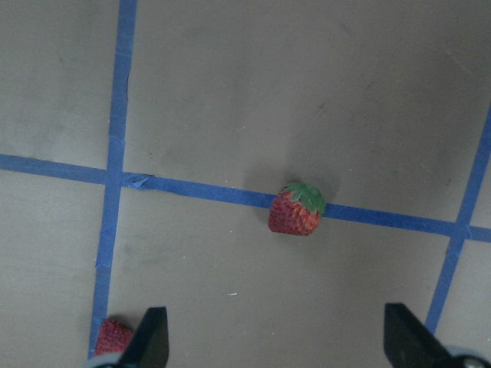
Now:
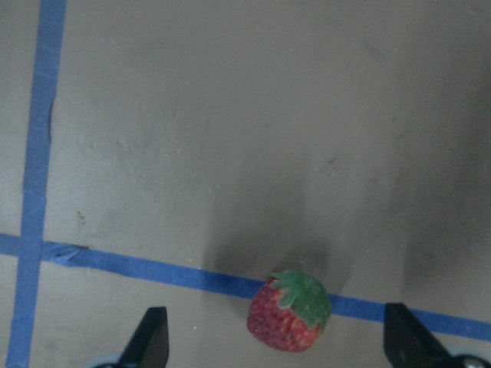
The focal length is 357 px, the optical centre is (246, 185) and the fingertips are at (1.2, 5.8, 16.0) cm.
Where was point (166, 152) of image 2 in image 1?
[207, 104]
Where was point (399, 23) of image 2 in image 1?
[362, 8]
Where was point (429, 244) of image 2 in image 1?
[393, 163]
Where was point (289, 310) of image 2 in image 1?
[297, 202]
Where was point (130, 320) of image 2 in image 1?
[184, 227]
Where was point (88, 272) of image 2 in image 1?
[155, 193]
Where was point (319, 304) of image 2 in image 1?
[317, 200]
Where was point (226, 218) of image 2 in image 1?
[250, 150]
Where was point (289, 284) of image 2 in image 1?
[296, 188]
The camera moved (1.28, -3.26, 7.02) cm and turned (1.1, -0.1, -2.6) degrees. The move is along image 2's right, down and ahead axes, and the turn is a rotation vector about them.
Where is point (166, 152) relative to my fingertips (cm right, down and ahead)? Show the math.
In image 1: (207, 104)
Lens distortion: small
Without the rotation = (207, 104) rotated by (-1.1, 0.1, 2.6) degrees = (211, 110)
Shift in x = 211 - 166 = 45 px
Pixels from centre = 211 - 246 = -35 px
Depth = (focal length * move right - pixels from centre * move ahead) / shift = (357 * 1.28 - (-35) * 7.02) / 45 = (456.96 - (-245.7)) / 45 = 702.66 / 45 = 15.6 cm
Right of the camera = (x - centre x) * depth / focal length = (166 - 246) * 15.6 / 357 = -3.5 cm
Down from the camera = (y - centre y) * depth / focal length = (152 - 185) * 15.6 / 357 = -1.4 cm
From the fingertips = (right, down, depth) - fingertips = (-3.5, -1.4, 15.6) - (1.2, 5.8, 16.0) = (-4.7, -7.2, -0.4) cm
Would the fingertips close on that exact spot? no
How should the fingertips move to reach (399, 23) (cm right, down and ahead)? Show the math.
In image 1: (362, 8)
Lens distortion: small
Without the rotation = (362, 8) rotated by (-1.1, 0.1, 2.6) degrees = (369, 22)
Shift in x = 369 - 399 = -30 px
Pixels from centre = 369 - 246 = 123 px
Depth = (focal length * move right - pixels from centre * move ahead) / shift = (357 * 1.28 - 123 * 7.02) / (-30) = (456.96 - 863.46) / (-30) = -406.5 / (-30) = 13.6 cm
Right of the camera = (x - centre x) * depth / focal length = (399 - 246) * 13.6 / 357 = 5.8 cm
Down from the camera = (y - centre y) * depth / focal length = (23 - 185) * 13.6 / 357 = -6.2 cm
From the fingertips = (right, down, depth) - fingertips = (5.8, -6.2, 13.6) - (1.2, 5.8, 16.0) = (4.6, -12.0, -2.4) cm
Would the fingertips close on that exact spot? no
